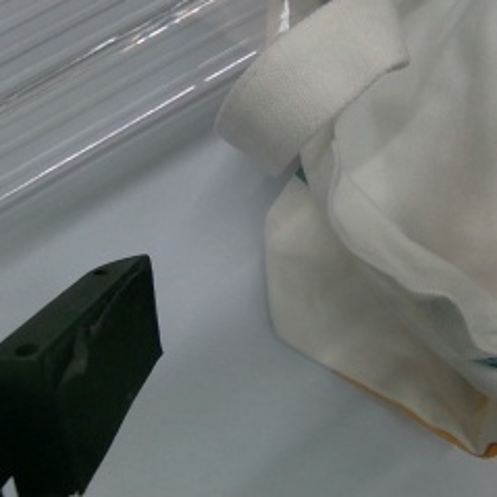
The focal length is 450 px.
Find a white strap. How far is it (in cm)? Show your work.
Location: (323, 63)
Opposite edges: (280, 37), (340, 109)
Apparent span = sqrt((340 - 280)**2 + (109 - 37)**2) = 94 px
Actual span ~ 2.3 cm
Distance = focal length * actual span / apparent span = 450 * 2.3 / 94 = 11.0 cm
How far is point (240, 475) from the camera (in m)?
0.205
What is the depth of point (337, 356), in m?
0.202
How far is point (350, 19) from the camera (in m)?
0.108
